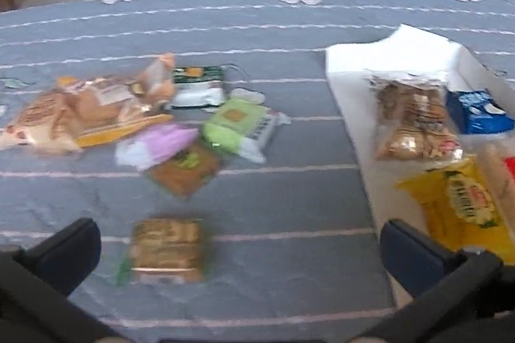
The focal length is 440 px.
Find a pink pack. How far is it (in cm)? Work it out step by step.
Position in the image: (158, 144)
Opposite edges: (116, 164), (195, 126)
Size in the image = √((195 − 116)² + (164 − 126)²) = 88 px
Actual size ≈ 6.6 cm
Depth = focal length × actual size / size in the image = 440 × 6.6 / 88 = 33.0 cm
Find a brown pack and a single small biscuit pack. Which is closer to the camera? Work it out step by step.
Brown pack: at (187, 170), depth ≈ 32.1 cm
Single small biscuit pack: at (168, 252), depth ≈ 25.8 cm
Compare the depths: 25.8 < 32.1
Answer: single small biscuit pack
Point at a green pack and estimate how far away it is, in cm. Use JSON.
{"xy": [239, 124], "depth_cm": 35.3}
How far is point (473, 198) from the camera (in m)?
0.245
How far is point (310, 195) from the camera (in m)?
0.313
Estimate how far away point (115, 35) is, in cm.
53.5
